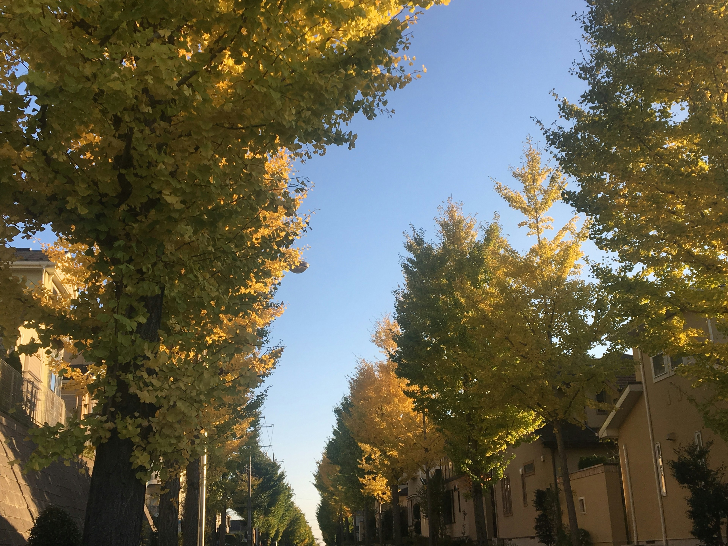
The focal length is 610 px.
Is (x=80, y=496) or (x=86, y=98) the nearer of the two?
(x=86, y=98)

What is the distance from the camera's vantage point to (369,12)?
629 centimetres

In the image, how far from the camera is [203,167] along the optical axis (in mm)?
5898

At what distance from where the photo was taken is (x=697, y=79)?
396 inches

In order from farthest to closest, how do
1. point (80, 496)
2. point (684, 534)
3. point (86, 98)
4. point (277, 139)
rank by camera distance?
point (80, 496) > point (684, 534) > point (277, 139) > point (86, 98)

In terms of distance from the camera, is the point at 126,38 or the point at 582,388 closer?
the point at 126,38

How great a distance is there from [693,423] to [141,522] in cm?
1430

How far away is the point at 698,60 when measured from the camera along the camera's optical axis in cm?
971

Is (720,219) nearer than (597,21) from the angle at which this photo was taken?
Yes

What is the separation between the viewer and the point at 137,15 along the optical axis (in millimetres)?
5445

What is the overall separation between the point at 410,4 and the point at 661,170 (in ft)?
18.7

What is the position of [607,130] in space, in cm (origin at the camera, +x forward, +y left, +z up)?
(1081, -429, 251)

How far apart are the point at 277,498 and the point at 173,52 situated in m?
65.1

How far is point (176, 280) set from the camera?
6.59 m

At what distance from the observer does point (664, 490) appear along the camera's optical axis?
16859 millimetres

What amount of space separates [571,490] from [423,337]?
8357mm

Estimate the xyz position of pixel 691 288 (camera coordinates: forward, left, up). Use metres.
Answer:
(10.66, -5.69, -0.27)

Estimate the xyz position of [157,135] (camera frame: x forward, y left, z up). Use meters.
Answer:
(6.08, 2.05, 1.36)

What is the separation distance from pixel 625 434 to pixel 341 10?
1809cm

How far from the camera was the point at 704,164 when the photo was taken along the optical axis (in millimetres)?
10742

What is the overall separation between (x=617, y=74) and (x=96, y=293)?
31.0ft

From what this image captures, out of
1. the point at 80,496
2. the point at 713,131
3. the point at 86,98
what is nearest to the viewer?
the point at 86,98

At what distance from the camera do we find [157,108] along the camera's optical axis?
590cm
